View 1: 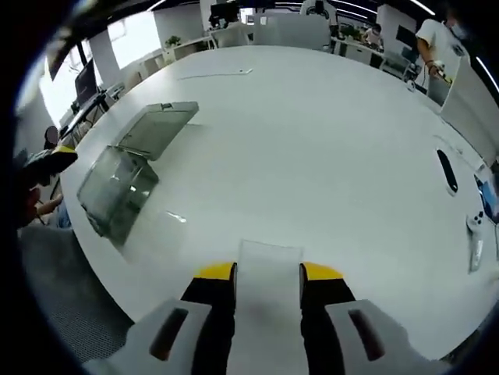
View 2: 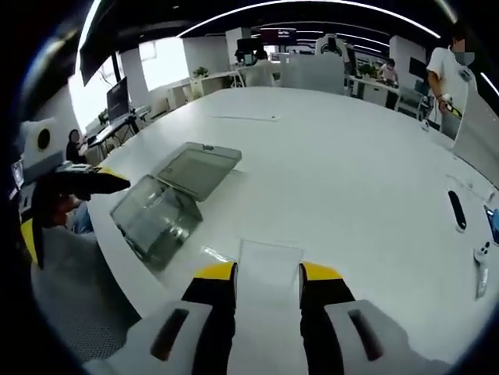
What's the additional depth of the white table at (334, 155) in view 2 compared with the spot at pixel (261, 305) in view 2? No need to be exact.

Around 19 centimeters, I think.

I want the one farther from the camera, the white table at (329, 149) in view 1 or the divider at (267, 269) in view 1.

The white table is deeper.

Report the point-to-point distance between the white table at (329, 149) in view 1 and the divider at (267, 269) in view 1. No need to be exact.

Somewhere around 18 centimeters.

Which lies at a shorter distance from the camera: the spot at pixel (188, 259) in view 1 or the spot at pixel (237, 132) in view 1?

the spot at pixel (188, 259) in view 1

